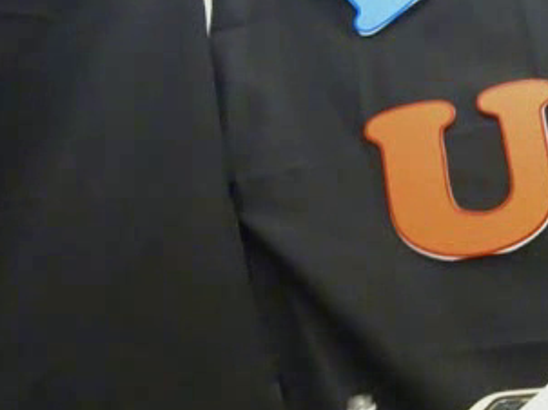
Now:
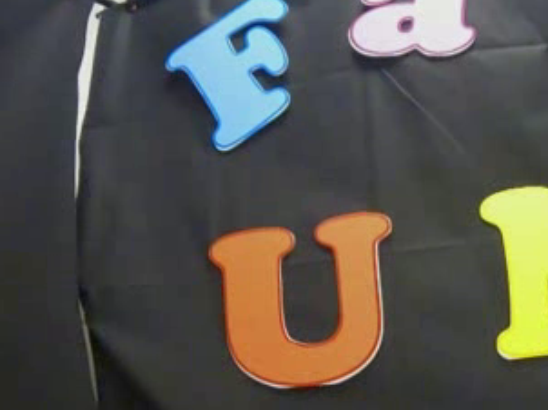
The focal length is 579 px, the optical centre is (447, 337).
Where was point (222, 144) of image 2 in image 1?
[364, 29]
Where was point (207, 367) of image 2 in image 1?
[370, 246]
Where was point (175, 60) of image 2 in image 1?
out of view
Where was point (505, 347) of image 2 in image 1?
out of view
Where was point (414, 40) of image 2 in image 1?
out of view
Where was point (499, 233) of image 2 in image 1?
out of view
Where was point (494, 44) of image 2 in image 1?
out of view
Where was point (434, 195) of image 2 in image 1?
out of view
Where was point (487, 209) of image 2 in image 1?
out of view
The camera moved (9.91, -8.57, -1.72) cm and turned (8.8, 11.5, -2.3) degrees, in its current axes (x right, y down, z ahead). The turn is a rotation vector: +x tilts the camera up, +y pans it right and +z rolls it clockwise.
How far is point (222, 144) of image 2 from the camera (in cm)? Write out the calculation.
Match in image 1: (364, 29)
Lens distortion: too large to triangulate
Depth ≈ 90.9 cm
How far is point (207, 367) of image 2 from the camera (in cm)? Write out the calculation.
Match in image 1: (370, 246)
Lens distortion: too large to triangulate
Depth ≈ 88.2 cm
